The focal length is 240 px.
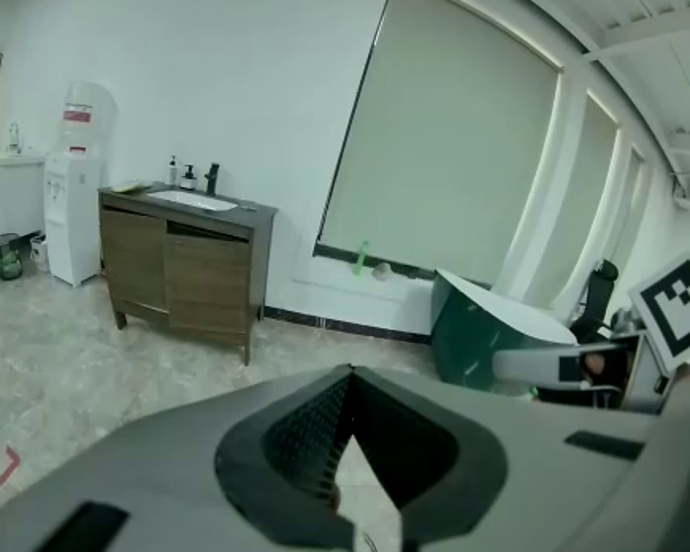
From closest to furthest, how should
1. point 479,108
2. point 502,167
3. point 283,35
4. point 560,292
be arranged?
point 283,35
point 479,108
point 502,167
point 560,292

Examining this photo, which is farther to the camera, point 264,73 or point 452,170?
point 452,170

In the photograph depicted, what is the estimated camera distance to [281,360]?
1332 mm

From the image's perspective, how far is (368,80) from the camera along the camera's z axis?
1217 millimetres

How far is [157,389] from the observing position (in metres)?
0.895

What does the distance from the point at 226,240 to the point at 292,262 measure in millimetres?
599

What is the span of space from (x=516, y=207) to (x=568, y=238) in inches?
30.14

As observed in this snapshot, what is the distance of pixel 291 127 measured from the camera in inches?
46.61

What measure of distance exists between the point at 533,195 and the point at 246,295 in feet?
7.150

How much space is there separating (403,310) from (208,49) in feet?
6.988

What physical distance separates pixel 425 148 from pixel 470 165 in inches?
14.50

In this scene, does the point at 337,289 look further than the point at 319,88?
Yes

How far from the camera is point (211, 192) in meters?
1.222

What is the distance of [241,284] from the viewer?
1.015 metres

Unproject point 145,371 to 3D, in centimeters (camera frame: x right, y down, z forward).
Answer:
(-95.2, 48.4, 94.1)

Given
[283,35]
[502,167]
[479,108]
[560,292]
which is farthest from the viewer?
[560,292]

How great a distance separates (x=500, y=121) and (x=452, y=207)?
76.5 centimetres

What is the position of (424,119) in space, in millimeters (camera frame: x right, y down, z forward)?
(525, -1024, 1335)

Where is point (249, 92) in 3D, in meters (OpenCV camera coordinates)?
(-0.552, -1.024, 1.079)

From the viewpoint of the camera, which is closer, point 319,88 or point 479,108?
point 319,88

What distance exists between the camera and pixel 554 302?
2068mm

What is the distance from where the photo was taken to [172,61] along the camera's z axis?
3.050 ft

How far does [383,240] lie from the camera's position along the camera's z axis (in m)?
1.650
